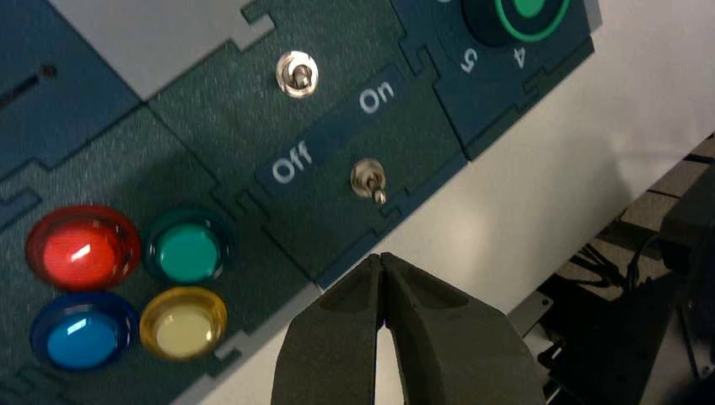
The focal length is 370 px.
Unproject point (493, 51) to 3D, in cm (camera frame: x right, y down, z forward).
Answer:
(6.6, -7.4, 17.6)

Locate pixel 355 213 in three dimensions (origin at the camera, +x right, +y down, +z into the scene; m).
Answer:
(0.000, 0.004, 0.171)

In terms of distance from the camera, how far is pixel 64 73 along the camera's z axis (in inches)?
4.45

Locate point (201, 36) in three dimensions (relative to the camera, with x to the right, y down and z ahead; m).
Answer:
(-0.054, -0.058, 0.125)

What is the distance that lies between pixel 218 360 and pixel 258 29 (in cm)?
14.1

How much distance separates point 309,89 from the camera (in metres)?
0.145

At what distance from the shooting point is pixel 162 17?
0.391ft

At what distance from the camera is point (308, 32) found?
0.139 meters

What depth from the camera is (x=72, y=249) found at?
0.394 feet

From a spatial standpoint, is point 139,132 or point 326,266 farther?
point 326,266

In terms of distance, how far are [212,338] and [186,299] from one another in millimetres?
20

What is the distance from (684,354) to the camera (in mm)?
346

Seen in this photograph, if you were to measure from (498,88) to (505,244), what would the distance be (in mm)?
202

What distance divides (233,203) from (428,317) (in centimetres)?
9.4

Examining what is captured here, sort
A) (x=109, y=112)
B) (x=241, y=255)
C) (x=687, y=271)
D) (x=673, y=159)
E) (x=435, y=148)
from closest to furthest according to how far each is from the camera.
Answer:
1. (x=109, y=112)
2. (x=241, y=255)
3. (x=435, y=148)
4. (x=687, y=271)
5. (x=673, y=159)

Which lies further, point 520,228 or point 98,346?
point 520,228

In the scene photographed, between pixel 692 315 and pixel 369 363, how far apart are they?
387 mm

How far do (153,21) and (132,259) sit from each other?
0.083 m

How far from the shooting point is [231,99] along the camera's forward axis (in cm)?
13.5

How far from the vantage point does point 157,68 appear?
0.402 ft

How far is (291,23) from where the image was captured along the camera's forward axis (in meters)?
0.136

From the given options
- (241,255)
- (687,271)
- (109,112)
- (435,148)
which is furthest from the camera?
(687,271)

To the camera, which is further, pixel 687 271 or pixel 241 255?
pixel 687 271
